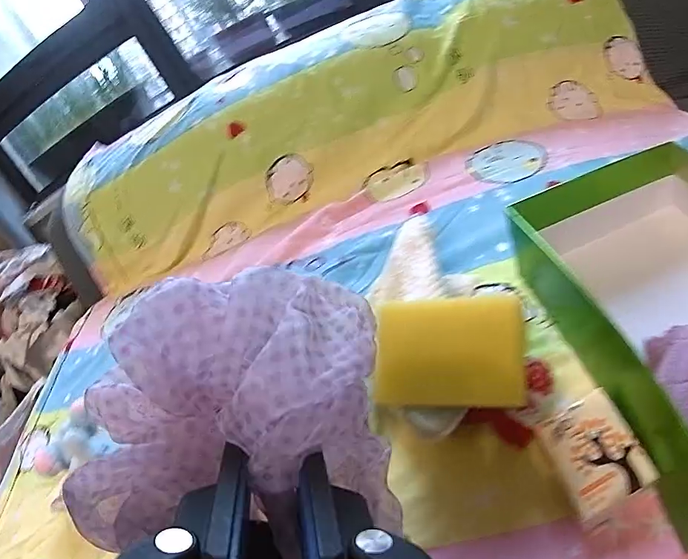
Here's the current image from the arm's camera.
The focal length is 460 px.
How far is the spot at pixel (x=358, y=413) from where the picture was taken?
4.1 inches
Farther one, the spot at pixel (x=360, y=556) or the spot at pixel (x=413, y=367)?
the spot at pixel (x=413, y=367)
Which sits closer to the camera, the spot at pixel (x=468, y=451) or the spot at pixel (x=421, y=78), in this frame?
the spot at pixel (x=468, y=451)
